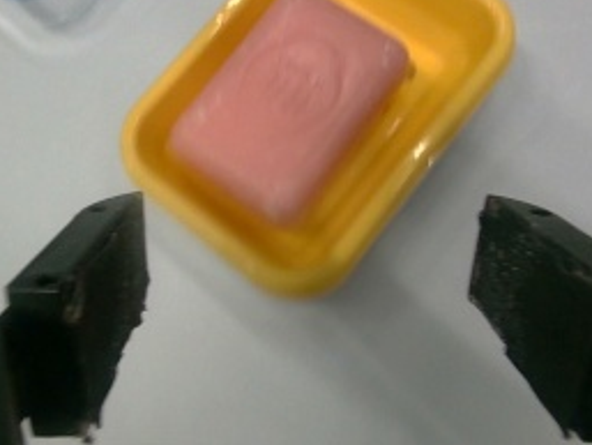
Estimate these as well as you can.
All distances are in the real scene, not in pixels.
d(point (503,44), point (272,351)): 13.4 cm.
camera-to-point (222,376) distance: 18.8 cm.
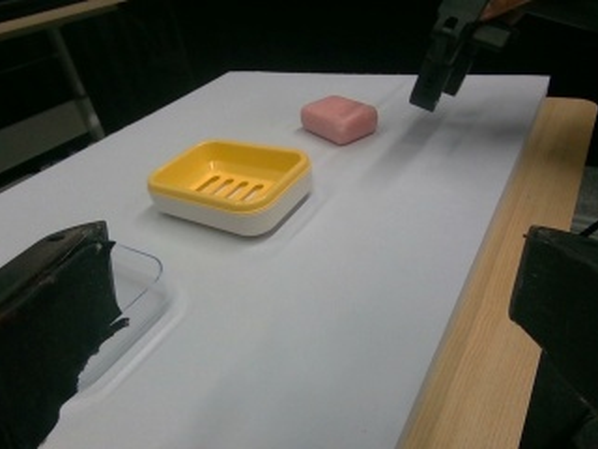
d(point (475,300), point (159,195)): 25.4 cm.
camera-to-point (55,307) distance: 6.8 cm.
